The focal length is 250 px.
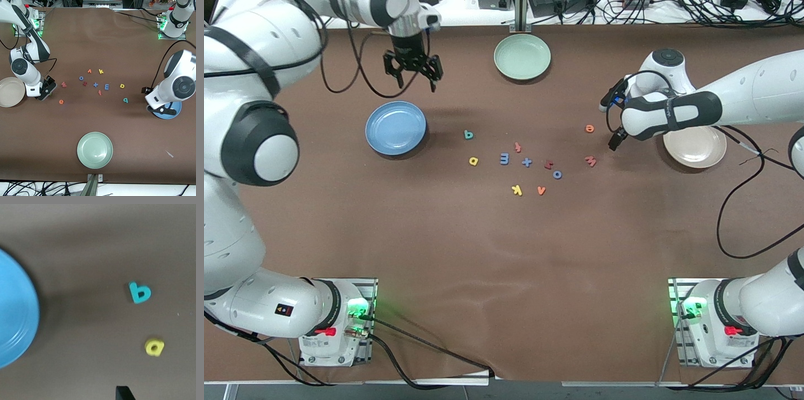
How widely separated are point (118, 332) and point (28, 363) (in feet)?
0.479

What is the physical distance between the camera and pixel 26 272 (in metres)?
0.315

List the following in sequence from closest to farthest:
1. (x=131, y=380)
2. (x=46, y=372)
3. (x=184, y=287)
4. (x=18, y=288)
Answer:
(x=18, y=288), (x=184, y=287), (x=46, y=372), (x=131, y=380)

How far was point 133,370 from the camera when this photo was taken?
40.7 centimetres

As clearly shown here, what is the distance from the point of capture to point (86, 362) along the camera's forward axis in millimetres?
387

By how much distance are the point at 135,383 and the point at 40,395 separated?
0.513 feet

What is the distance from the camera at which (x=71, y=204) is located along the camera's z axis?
0.291 meters

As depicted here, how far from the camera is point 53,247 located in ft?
1.008

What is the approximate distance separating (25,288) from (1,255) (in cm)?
5.2

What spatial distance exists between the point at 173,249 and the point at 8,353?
0.872ft

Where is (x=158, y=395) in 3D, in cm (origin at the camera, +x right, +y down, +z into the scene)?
(9.9, 15.8, 43.5)

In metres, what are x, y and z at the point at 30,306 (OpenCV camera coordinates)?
(-0.089, 0.006, 0.316)

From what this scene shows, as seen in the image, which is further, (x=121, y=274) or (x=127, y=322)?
(x=127, y=322)

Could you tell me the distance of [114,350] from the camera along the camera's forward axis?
0.386 metres

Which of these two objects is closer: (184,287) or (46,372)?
(184,287)

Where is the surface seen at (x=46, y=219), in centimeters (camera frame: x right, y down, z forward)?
(-6.2, -10.0, 29.3)

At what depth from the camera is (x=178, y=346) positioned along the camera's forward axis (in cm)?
40.0

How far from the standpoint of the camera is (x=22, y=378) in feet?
1.252

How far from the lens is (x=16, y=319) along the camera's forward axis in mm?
329

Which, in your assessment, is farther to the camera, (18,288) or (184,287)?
(184,287)

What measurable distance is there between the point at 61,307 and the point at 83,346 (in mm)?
72

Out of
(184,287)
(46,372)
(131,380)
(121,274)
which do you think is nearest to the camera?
(121,274)

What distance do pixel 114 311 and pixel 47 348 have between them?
11.3cm
